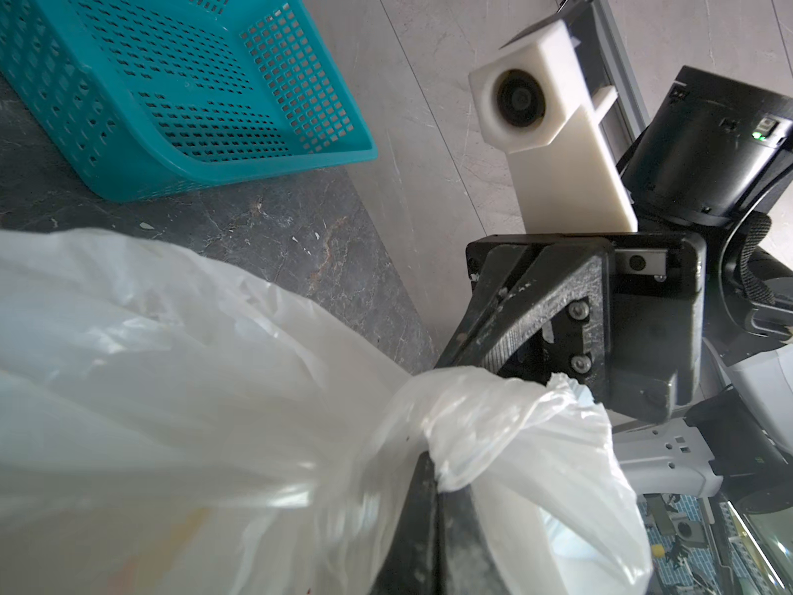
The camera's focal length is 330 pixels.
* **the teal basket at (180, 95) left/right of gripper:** Left
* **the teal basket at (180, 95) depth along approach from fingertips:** 13 in
